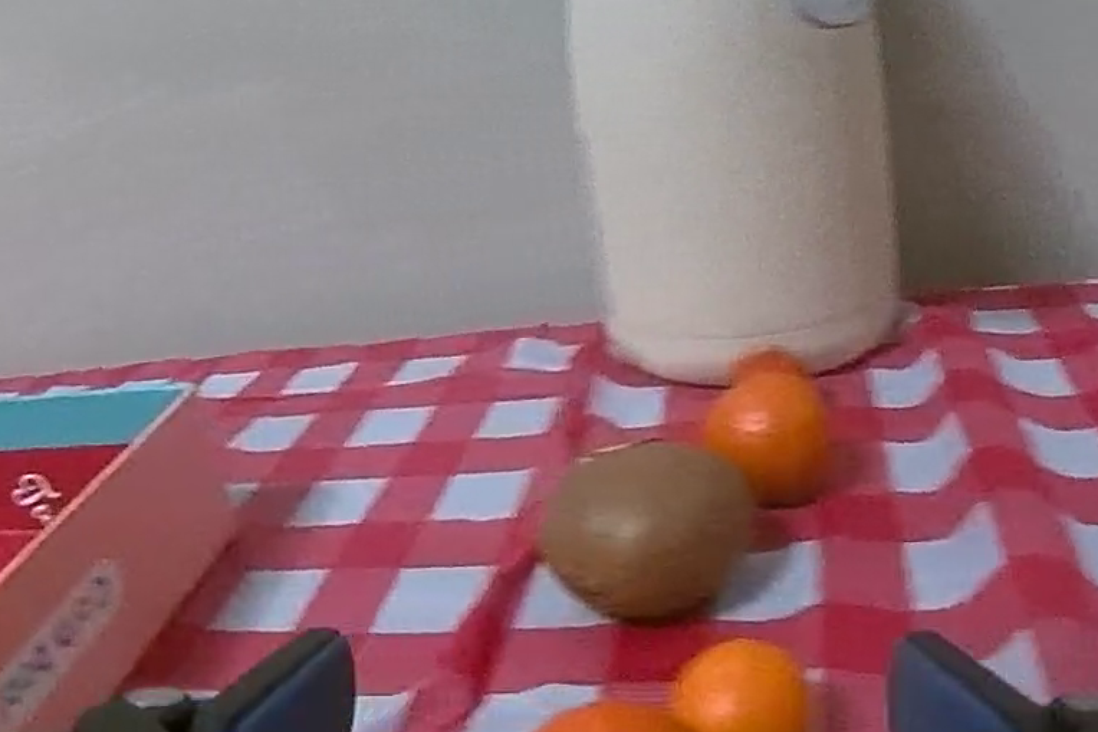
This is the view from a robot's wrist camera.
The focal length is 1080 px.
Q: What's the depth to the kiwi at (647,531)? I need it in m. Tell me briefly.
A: 0.278 metres.
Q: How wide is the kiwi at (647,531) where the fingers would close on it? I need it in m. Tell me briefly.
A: roughly 0.052 metres
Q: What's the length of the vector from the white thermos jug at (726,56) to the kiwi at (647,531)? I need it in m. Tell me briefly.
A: About 0.190 metres, straight-line.
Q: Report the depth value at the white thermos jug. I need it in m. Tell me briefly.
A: Maybe 0.378 metres.
